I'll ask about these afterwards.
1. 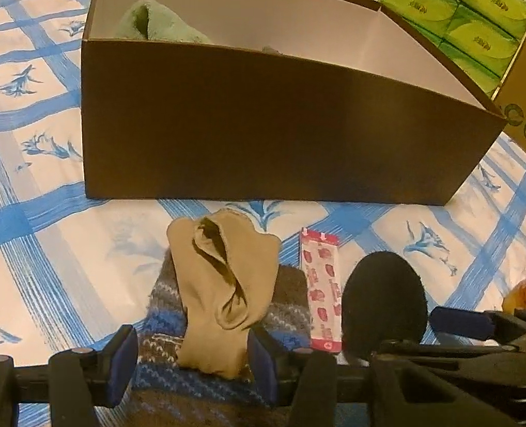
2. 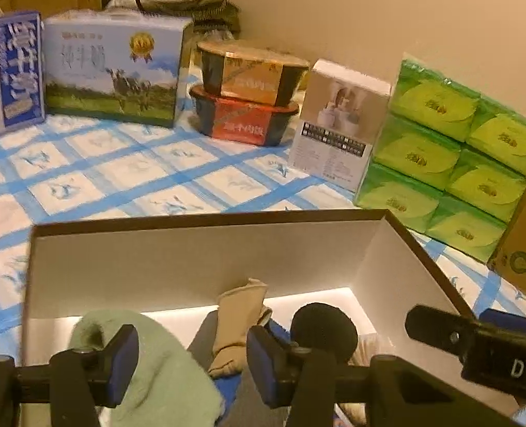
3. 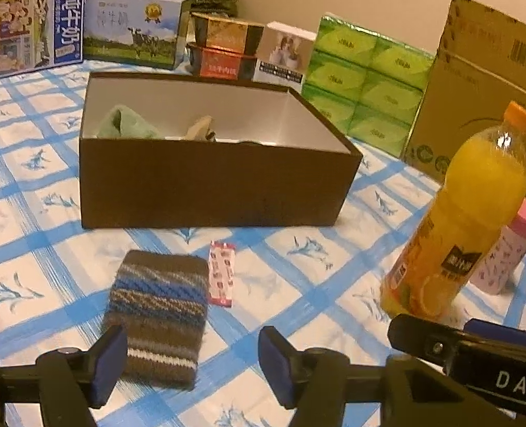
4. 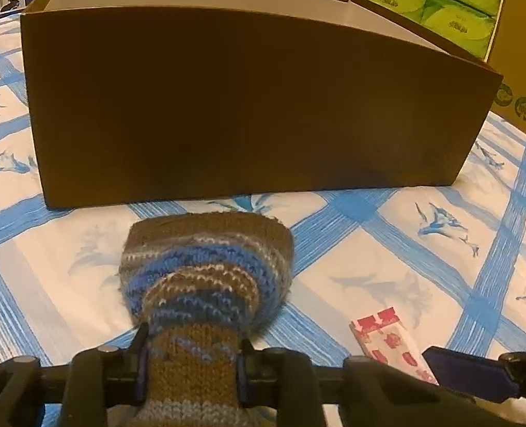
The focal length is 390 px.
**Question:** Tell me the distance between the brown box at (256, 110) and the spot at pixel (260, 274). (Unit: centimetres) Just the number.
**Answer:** 10.1

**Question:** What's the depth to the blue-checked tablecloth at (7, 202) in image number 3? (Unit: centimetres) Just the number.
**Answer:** 40.9

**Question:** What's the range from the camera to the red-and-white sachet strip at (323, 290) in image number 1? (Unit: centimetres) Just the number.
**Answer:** 25.0

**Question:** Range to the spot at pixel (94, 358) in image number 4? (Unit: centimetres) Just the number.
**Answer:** 8.8

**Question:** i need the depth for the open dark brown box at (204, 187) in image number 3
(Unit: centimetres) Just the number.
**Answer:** 42.9

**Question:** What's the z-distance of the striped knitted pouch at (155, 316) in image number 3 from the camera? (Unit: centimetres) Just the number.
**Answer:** 32.3

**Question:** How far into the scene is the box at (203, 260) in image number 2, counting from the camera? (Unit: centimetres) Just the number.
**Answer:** 33.7

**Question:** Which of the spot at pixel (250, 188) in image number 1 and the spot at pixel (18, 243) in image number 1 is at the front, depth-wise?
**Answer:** spot at pixel (18, 243) in image number 1

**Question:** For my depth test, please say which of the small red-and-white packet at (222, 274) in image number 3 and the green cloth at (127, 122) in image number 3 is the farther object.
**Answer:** green cloth

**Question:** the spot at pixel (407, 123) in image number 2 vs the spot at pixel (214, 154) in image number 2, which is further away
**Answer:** spot at pixel (214, 154) in image number 2

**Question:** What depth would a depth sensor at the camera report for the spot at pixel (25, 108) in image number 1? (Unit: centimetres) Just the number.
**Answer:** 28.6

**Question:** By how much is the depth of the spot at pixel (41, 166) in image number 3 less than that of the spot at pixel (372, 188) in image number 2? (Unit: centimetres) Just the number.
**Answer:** 11.6

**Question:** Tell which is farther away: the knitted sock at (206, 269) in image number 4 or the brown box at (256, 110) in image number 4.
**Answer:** brown box

